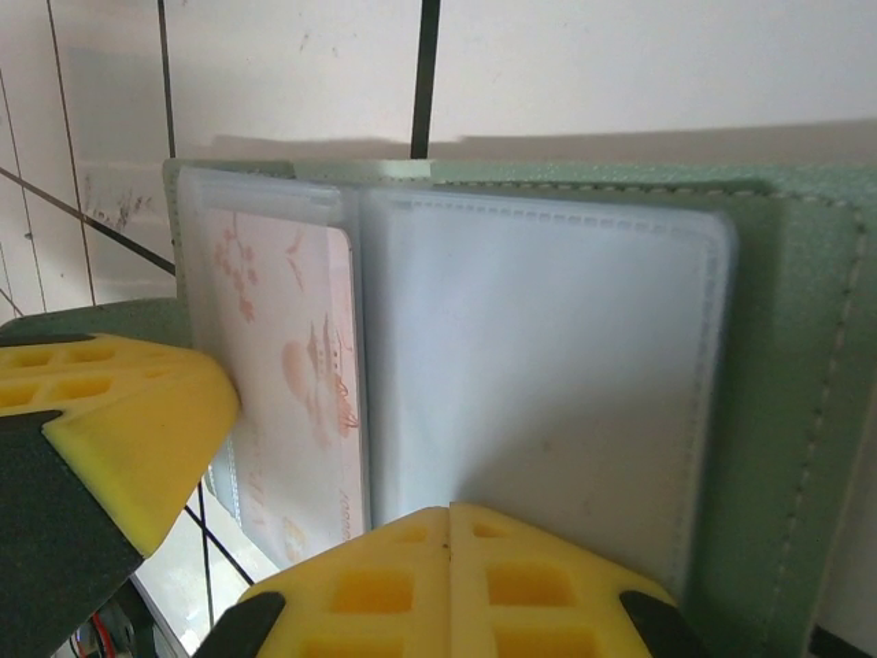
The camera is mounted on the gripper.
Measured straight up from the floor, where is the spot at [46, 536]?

It's 5.5 cm up.

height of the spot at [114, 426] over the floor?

It's 4.1 cm up.

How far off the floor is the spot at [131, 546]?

Its height is 4.3 cm.

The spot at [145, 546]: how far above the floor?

Its height is 4.0 cm.

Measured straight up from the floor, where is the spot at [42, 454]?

Its height is 5.3 cm.

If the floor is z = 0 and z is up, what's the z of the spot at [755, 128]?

Its height is 0.0 cm.

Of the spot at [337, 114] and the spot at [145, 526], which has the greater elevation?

The spot at [145, 526] is higher.

